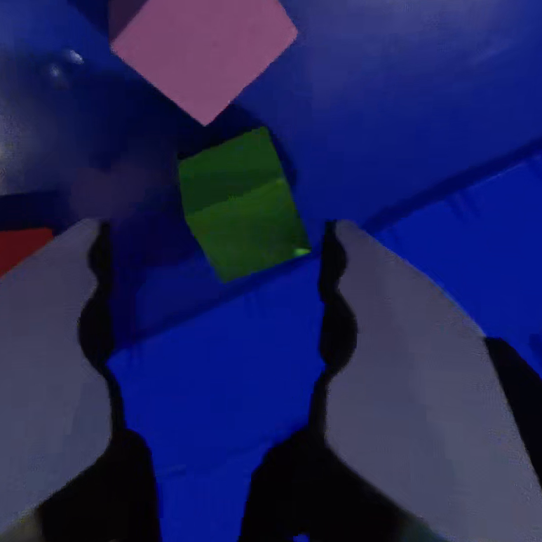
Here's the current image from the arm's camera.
Report the depth value at pixel (400, 506). Measure in centimetres.
=> 6.8 cm.
Report the depth value at pixel (215, 140). Measure in centimetres.
=> 14.6 cm.
Report the depth value at pixel (10, 461). Measure in centimetres.
=> 6.9 cm.
Report the depth value at pixel (345, 334). Measure in centimetres.
=> 9.9 cm.
Report the depth value at pixel (482, 485). Measure in centimetres.
=> 7.2 cm.
Report the depth value at pixel (481, 399). Measure in centimetres.
=> 8.5 cm.
